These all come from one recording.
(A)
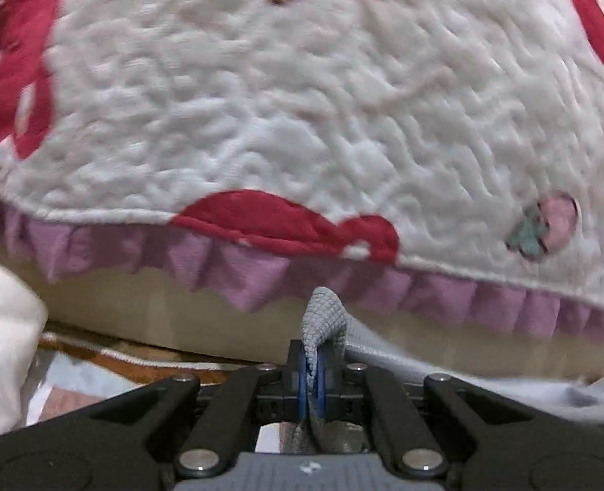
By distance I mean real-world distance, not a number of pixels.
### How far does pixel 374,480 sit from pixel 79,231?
Approx. 27.1 cm

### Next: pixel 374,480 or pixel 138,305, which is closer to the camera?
Pixel 374,480

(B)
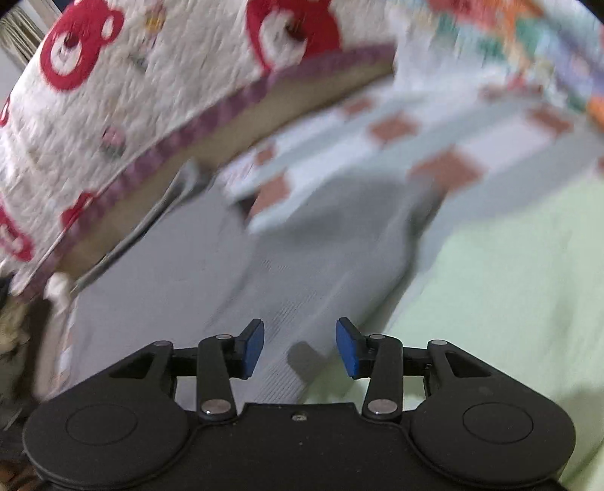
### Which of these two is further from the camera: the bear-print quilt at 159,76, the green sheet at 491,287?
The bear-print quilt

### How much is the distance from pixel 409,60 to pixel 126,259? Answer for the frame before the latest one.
Approx. 26.2 cm

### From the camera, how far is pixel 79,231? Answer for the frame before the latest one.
Approx. 25.2 cm

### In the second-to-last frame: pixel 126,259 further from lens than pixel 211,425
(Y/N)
Y

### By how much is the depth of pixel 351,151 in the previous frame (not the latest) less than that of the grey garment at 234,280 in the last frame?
4.2 cm

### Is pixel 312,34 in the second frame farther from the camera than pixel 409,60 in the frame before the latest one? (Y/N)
Y

